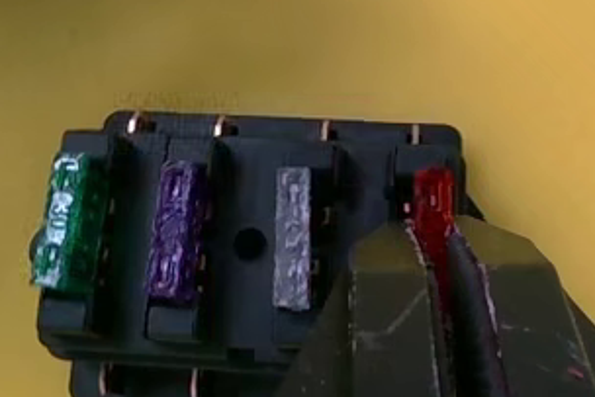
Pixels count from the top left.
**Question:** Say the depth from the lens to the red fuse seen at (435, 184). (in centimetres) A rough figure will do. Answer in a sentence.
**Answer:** The camera sees the red fuse seen at (435, 184) at a depth of 11 centimetres.

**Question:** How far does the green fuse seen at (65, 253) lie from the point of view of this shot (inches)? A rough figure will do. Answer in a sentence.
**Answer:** From the viewpoint of this photo, the green fuse seen at (65, 253) is 5 inches away.

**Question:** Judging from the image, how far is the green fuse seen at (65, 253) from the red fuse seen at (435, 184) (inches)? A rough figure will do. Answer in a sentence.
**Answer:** Between the green fuse seen at (65, 253) and the red fuse seen at (435, 184), the distance is 2 inches.

